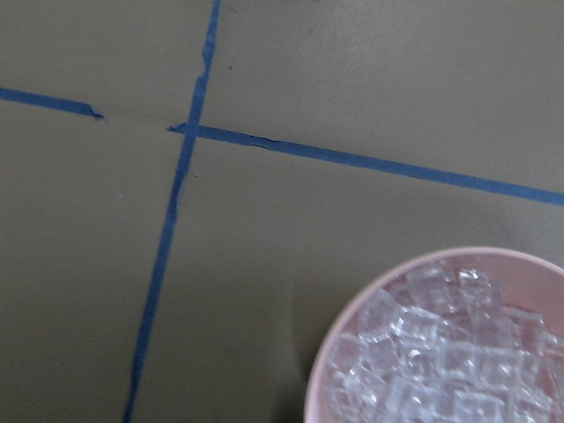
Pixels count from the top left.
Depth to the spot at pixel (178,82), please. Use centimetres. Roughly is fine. 34 cm
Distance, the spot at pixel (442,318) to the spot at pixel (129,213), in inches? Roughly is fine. 10 in
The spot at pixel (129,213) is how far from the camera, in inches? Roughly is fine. 13 in
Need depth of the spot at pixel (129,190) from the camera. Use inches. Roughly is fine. 13 in
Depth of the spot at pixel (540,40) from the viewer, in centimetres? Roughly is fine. 35 cm
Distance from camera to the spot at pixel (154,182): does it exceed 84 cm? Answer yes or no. no
